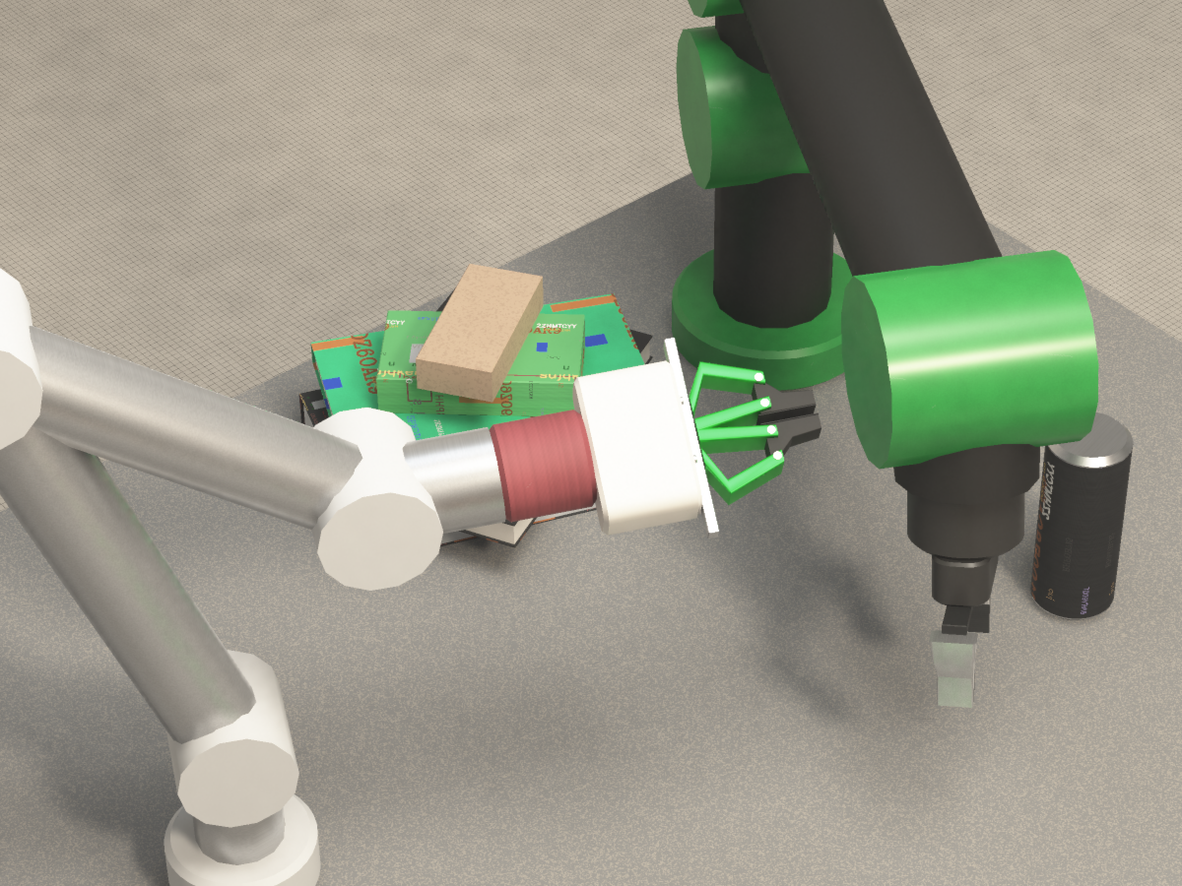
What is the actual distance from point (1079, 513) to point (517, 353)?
382mm

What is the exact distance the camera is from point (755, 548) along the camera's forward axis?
2.090 meters

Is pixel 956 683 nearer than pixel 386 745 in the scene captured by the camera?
Yes

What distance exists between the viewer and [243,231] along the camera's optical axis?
12.840 ft

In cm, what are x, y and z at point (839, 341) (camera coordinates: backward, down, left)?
(-220.6, -7.0, -17.1)

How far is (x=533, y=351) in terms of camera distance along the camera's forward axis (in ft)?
6.874

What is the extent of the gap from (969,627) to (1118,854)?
0.158 metres

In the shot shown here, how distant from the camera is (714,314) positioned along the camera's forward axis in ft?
7.307

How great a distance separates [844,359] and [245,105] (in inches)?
95.17

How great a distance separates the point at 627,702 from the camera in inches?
77.96

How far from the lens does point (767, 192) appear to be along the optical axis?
2.142 metres

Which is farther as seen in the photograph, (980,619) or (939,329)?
(980,619)

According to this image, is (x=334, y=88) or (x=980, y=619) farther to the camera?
(x=334, y=88)

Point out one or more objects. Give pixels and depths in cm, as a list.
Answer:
- box [480, 333]: 206.9 cm

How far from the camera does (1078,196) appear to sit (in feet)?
12.967

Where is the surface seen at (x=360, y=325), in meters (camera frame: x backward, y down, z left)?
(-3.766, -0.138, 0.271)

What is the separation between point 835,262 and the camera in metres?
2.273

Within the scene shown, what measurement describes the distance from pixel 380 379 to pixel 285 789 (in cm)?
37.4
